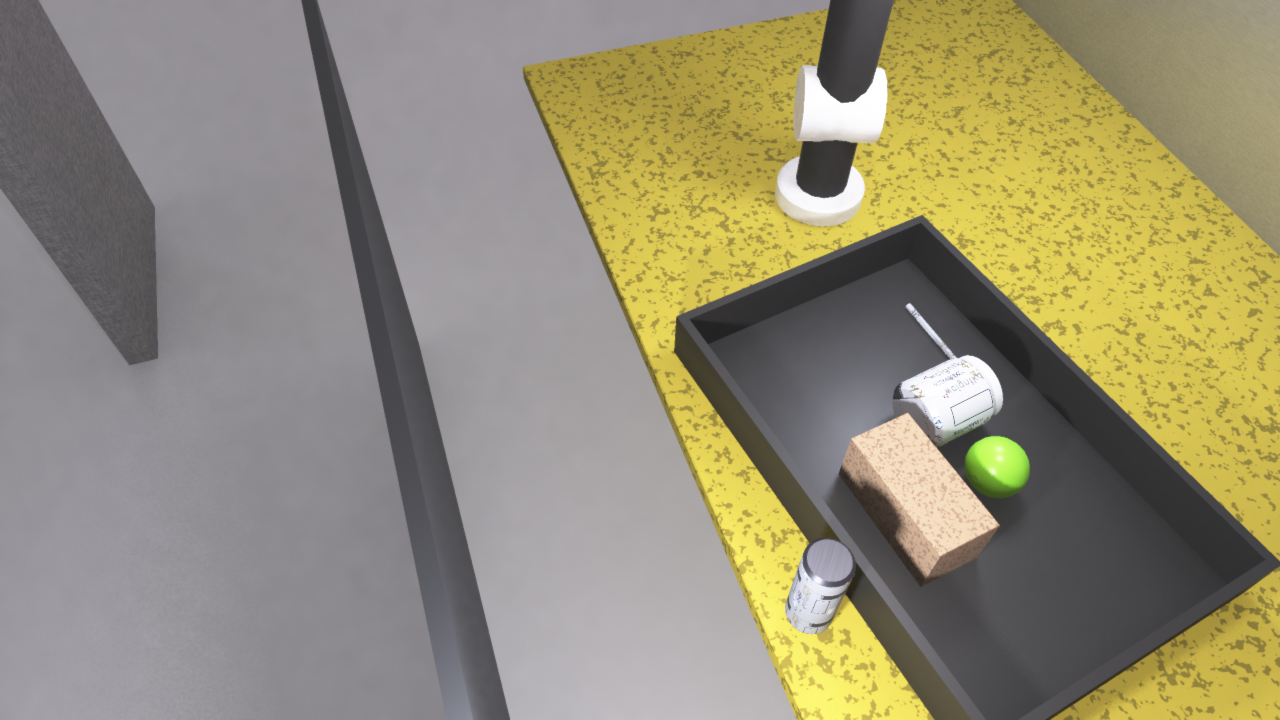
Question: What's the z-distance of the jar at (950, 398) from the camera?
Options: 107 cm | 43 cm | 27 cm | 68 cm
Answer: 107 cm

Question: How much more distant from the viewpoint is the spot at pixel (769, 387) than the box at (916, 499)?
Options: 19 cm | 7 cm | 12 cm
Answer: 19 cm

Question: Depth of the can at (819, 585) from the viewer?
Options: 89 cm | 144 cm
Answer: 89 cm

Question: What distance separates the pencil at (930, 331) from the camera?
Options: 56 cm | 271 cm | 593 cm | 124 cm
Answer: 124 cm

